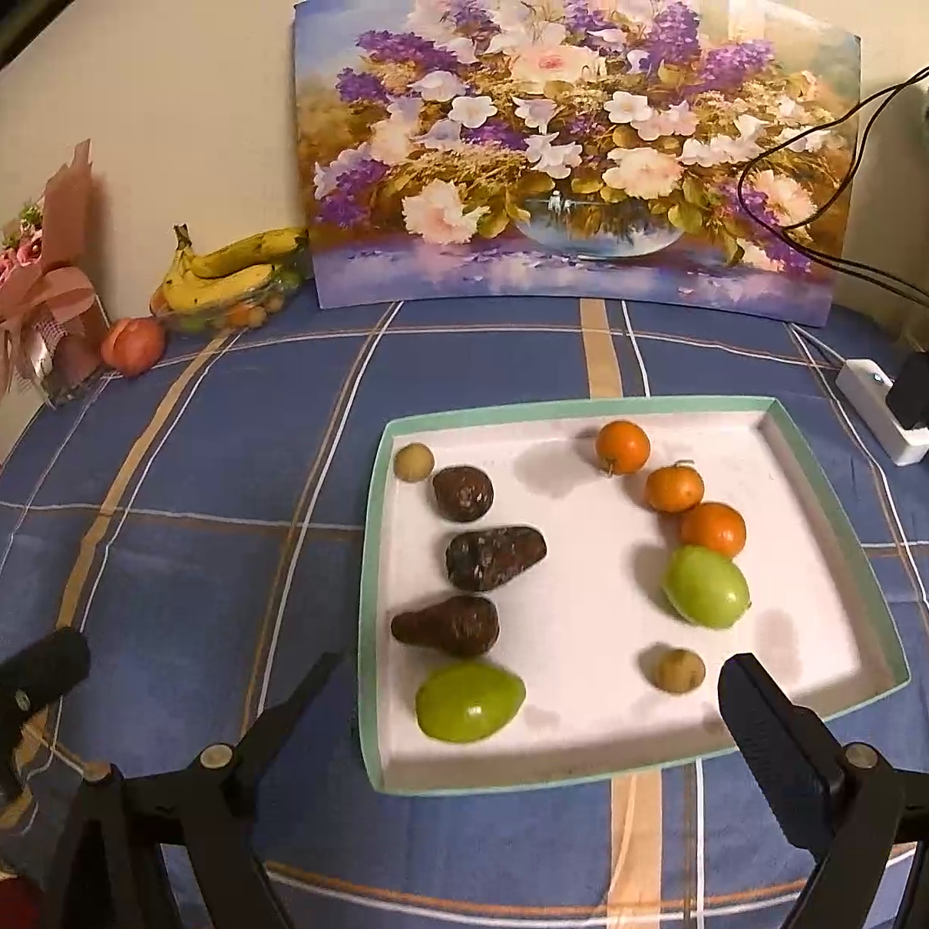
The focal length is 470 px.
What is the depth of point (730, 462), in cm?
32.0
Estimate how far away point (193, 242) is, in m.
0.42
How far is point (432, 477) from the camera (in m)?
0.31
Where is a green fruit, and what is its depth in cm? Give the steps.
Position in the image: (470, 701)
Edges: (414, 702), (524, 702)
Size in the image = 524 - 414 = 110 px
Real size ≈ 5.1 cm
Distance from the camera = focal length · real size / size in the image = 470 · 5.1 / 110 = 21.8 cm
